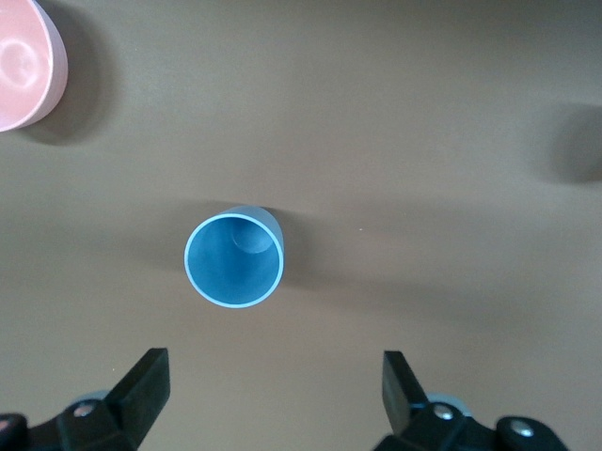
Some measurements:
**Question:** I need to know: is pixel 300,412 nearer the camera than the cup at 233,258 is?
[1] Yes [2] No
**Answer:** [2]

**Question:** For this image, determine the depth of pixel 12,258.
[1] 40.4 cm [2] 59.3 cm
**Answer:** [1]

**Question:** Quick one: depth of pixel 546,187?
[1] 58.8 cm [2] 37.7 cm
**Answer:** [2]

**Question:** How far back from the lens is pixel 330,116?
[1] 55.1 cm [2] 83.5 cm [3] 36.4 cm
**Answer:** [3]

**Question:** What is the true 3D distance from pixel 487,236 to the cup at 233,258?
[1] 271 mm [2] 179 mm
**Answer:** [1]

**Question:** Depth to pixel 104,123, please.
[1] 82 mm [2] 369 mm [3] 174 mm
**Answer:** [2]

